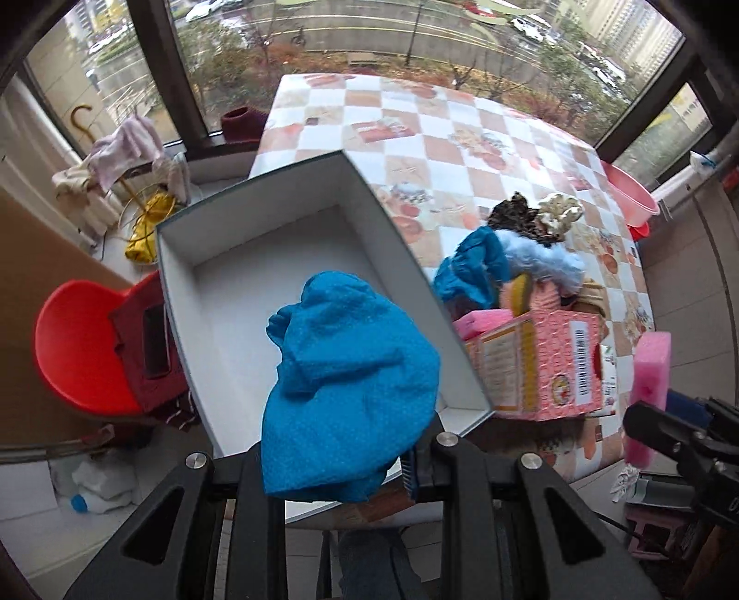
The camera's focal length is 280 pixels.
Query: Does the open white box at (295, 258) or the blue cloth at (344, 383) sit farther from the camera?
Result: The more distant is the open white box.
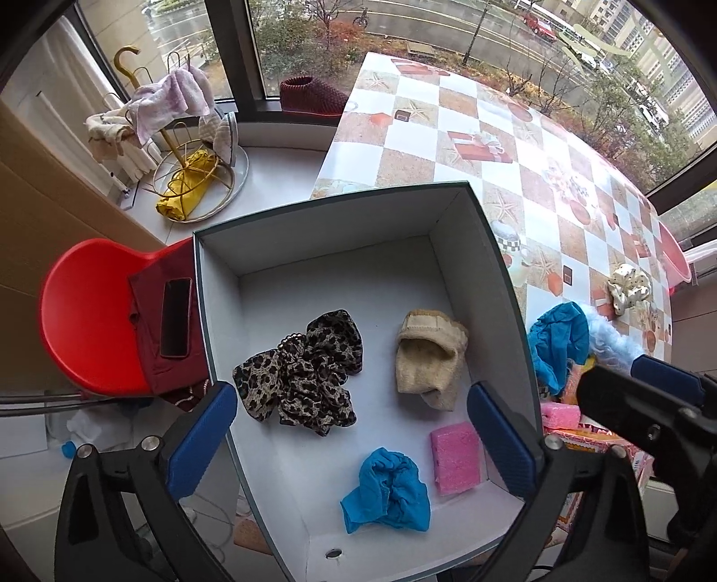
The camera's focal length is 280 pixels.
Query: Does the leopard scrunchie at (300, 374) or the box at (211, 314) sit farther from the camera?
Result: The more distant is the leopard scrunchie.
